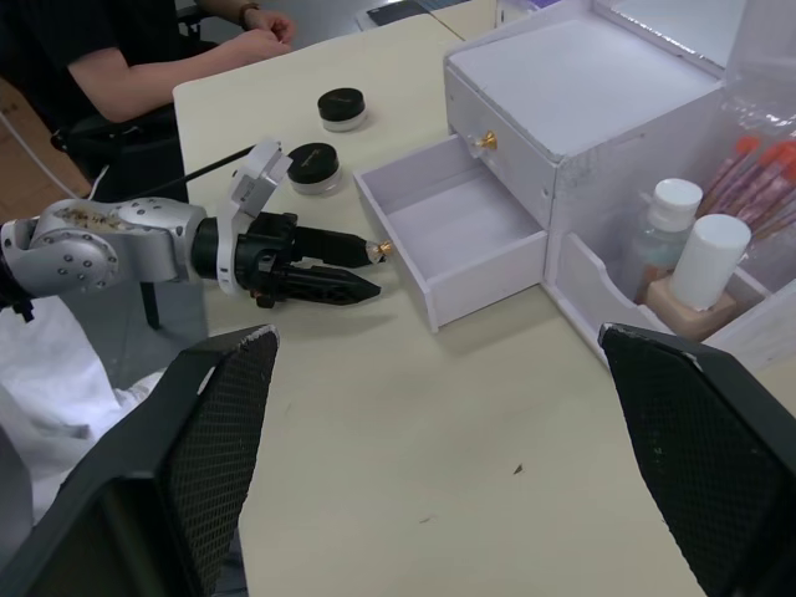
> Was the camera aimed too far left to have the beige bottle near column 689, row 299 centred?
Yes.
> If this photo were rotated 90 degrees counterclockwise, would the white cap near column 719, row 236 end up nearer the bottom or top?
Top.
